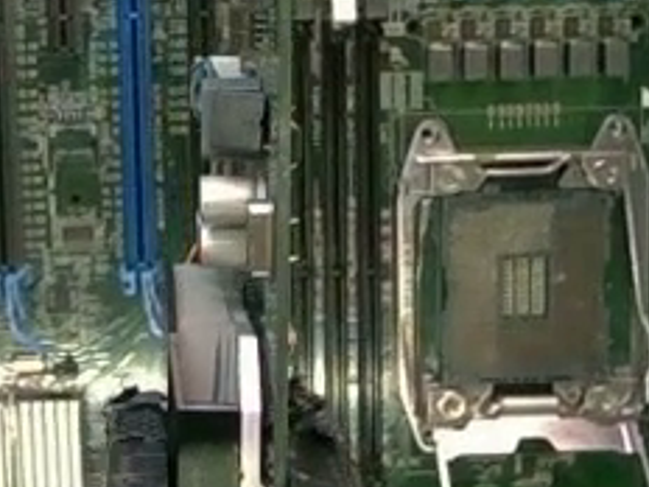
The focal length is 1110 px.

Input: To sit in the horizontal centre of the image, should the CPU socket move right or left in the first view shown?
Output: left
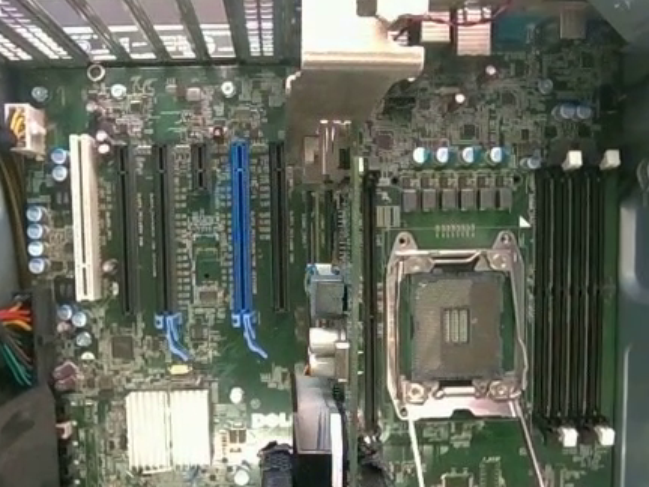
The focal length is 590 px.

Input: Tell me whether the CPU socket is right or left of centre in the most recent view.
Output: right
